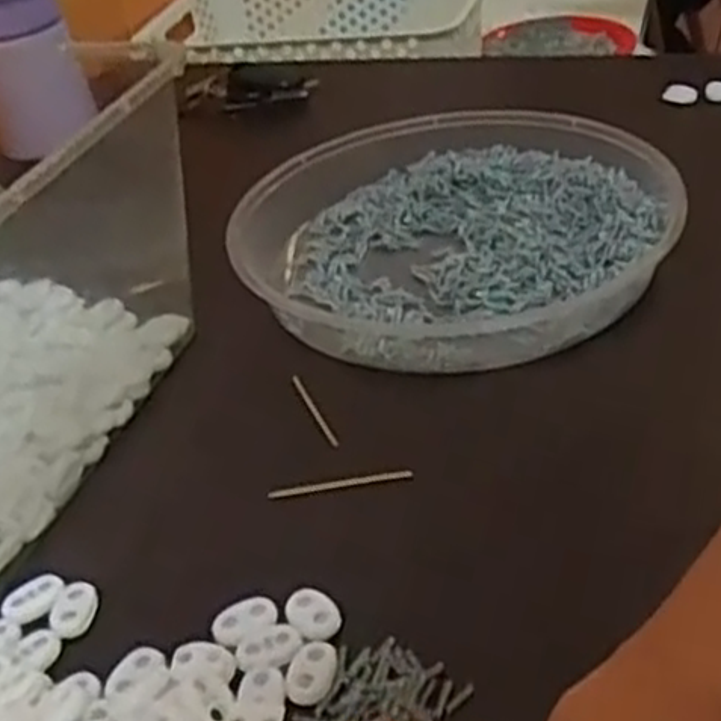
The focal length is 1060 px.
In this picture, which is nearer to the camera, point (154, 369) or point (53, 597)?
point (53, 597)

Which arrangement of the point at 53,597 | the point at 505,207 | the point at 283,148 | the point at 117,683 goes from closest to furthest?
1. the point at 117,683
2. the point at 53,597
3. the point at 505,207
4. the point at 283,148

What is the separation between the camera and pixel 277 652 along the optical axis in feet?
1.225

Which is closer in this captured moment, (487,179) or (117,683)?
(117,683)

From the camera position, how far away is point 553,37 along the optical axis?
1.116 metres

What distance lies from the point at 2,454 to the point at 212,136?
383mm

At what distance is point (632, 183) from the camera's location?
56.6 centimetres

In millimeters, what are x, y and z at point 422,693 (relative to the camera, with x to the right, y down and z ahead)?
(21, 105, 352)

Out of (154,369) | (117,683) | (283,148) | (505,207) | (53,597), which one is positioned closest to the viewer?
(117,683)

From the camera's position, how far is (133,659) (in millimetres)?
381

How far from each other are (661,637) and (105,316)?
369mm

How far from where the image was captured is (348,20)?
3.590 ft

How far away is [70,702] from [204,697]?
0.044 m

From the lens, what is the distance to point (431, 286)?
0.547 meters

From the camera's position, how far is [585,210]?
0.561 meters

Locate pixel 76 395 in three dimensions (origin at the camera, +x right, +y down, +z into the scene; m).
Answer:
(-0.128, 0.014, 0.499)

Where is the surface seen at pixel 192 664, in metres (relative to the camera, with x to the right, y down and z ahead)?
(-0.055, 0.100, 0.372)

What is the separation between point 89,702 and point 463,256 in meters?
0.288

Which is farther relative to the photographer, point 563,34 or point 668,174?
point 563,34

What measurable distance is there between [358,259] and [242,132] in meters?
0.265

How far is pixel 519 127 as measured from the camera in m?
0.628

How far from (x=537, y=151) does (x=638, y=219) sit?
0.100 meters

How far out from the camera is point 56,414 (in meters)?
0.484
